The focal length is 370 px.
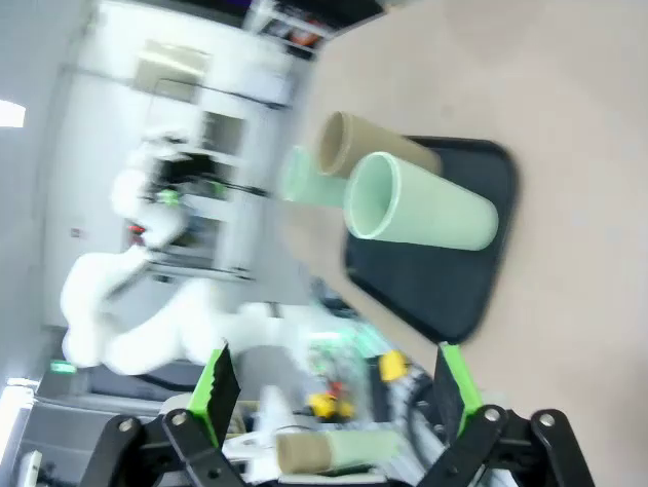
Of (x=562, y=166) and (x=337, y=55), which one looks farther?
(x=337, y=55)

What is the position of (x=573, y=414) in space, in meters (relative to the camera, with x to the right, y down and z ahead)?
(0.239, 0.163, 0.274)

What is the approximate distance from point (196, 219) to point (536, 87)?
4.007 metres

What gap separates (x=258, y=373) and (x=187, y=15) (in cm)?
400.4

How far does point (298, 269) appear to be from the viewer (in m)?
3.085

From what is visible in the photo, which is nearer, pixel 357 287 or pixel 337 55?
pixel 357 287

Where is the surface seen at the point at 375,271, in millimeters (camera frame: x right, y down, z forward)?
(85, 46, 610)

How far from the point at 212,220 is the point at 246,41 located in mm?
2101

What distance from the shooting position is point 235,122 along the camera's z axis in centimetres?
397.0

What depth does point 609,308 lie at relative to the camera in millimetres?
266

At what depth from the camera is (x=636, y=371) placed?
0.746 feet

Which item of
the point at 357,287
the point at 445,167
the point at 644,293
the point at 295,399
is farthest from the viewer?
the point at 295,399

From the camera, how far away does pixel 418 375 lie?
0.674m

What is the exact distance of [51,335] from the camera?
3.492m

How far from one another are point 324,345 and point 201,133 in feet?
11.604

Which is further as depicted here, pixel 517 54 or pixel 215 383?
pixel 517 54

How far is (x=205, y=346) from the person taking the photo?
2.567 ft

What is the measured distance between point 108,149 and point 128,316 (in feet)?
6.185

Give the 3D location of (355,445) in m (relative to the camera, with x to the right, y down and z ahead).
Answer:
(0.061, 0.391, 0.651)

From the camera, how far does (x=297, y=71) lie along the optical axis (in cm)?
382.5

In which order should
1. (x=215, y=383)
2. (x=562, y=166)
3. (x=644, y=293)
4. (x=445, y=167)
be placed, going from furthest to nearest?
(x=445, y=167) → (x=562, y=166) → (x=644, y=293) → (x=215, y=383)

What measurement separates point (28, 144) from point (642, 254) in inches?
148.79

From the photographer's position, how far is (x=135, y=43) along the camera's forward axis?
3.304m
